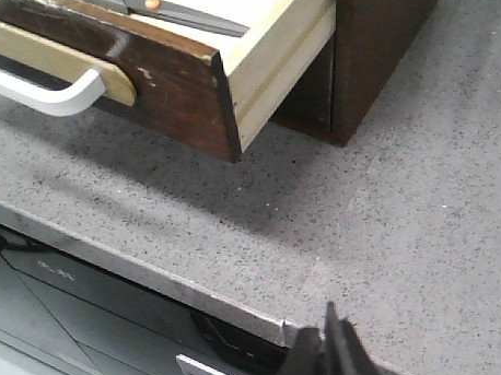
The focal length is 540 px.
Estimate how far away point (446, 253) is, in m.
0.411
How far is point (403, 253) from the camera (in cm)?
41.1
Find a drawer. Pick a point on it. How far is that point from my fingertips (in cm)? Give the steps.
Where the fingertips would meet: at (332, 366), depth ≈ 11.7 cm
Drawer: at (206, 89), depth ≈ 27.5 cm
Forward = object depth − fingertip depth = 27.5 − 11.7 = 15.8 cm
Right of the fingertips ≈ -6.0 cm
Down from the fingertips ≈ -9.8 cm
Total distance = √(forward² + right² + down²) = √(15.8² + (-6.0)² + (-9.8)²) = 19.5 cm
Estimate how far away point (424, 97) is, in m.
0.514
